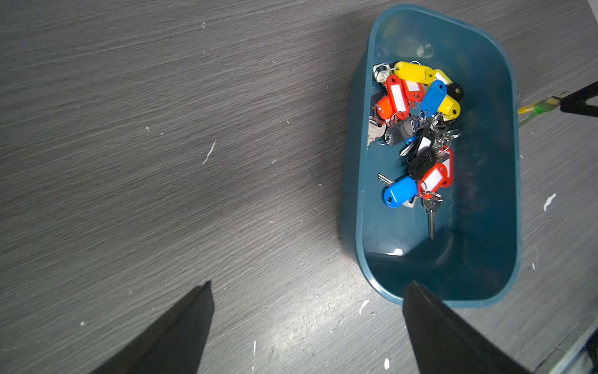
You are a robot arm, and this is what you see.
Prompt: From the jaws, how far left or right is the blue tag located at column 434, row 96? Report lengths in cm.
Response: 15.1 cm to the right

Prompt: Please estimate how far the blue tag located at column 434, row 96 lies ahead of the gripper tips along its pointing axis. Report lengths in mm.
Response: 193 mm

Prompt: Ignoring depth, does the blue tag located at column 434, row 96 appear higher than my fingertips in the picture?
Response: yes

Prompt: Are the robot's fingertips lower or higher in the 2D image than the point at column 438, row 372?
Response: higher

